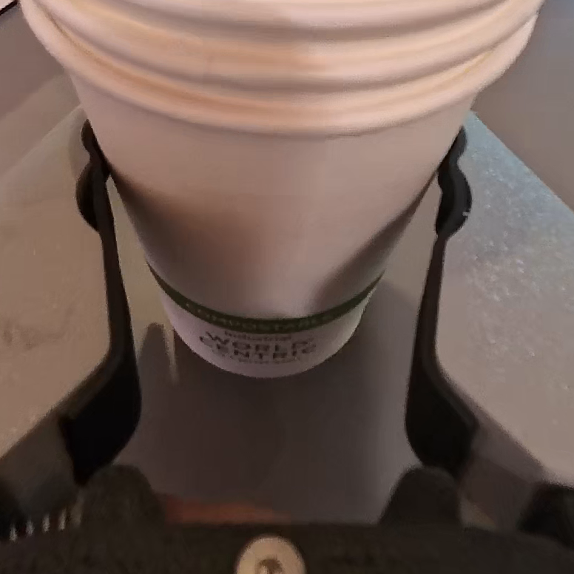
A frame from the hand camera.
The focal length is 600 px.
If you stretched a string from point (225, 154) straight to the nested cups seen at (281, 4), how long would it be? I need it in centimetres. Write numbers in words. three centimetres
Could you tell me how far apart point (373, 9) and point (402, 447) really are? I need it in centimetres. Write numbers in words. fifteen centimetres
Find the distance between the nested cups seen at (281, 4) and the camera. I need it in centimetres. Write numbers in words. six centimetres
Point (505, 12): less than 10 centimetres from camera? yes
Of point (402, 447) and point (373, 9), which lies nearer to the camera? point (373, 9)
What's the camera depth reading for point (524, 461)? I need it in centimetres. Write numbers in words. seven centimetres
